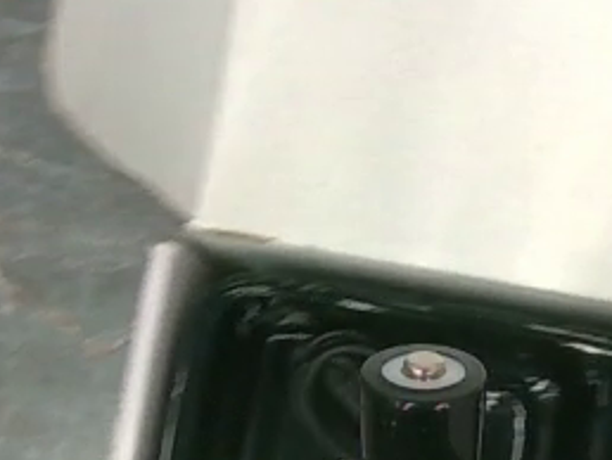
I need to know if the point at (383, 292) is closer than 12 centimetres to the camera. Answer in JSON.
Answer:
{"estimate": false}
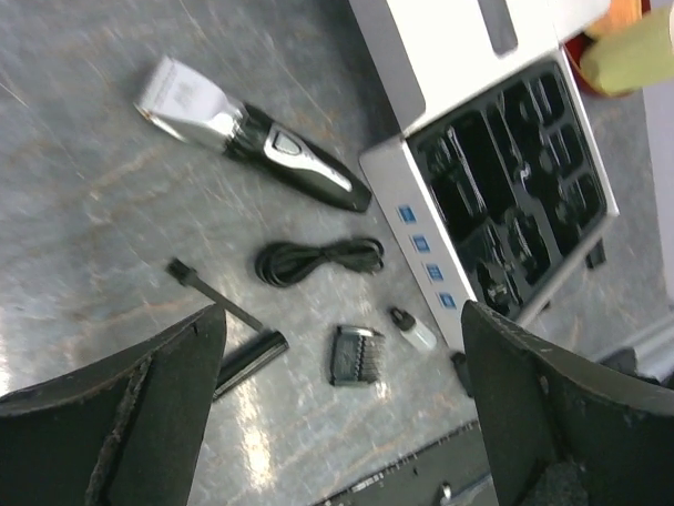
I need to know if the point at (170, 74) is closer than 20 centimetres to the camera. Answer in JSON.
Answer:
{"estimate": false}
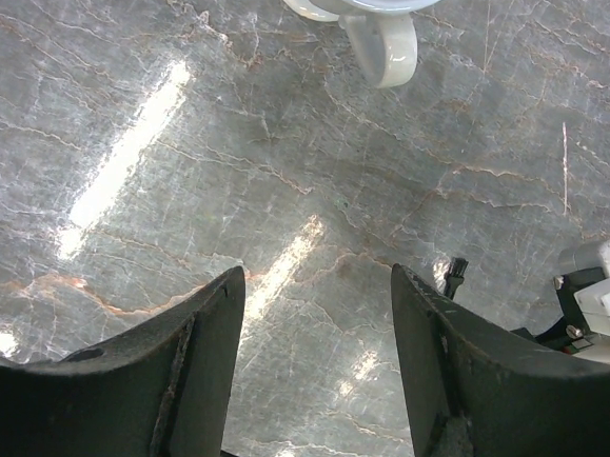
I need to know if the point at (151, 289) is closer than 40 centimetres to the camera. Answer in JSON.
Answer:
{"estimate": true}
